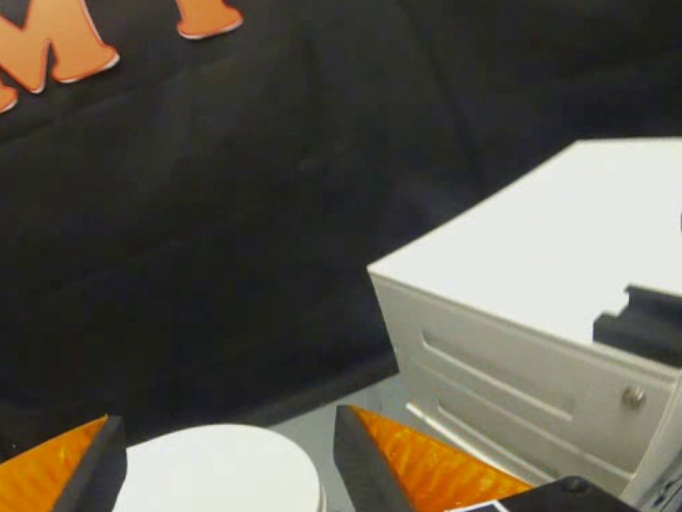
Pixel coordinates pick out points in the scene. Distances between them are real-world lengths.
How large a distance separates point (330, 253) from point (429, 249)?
2.281 ft

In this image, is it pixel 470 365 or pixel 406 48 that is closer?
pixel 470 365

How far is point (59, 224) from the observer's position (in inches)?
37.42

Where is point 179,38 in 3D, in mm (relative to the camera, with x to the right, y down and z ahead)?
(-373, -628, 939)

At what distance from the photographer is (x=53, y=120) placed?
0.871m

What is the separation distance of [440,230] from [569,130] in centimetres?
85.8

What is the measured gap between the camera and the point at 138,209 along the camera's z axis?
40.28 inches

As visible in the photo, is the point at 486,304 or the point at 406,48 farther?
the point at 406,48

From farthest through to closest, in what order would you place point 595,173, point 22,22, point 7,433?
1. point 7,433
2. point 22,22
3. point 595,173

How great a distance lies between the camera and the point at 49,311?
100.8cm

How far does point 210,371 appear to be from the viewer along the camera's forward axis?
1.266m

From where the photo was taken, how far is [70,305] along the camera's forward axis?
1028mm

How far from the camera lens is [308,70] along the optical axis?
1.106 meters

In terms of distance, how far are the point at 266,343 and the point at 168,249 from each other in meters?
0.447

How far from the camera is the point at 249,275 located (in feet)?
3.969

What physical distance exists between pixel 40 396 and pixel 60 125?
0.934 meters

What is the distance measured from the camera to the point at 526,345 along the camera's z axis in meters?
0.390

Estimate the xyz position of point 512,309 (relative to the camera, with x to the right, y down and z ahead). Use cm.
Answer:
(16.9, 5.9, 40.9)

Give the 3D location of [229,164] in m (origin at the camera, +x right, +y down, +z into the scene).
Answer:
(-0.277, -0.270, 1.087)

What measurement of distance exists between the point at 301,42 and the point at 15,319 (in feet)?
3.881

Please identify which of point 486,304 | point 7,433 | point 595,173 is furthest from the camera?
point 7,433

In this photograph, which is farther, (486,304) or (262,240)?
(262,240)

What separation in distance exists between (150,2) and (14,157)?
577 mm
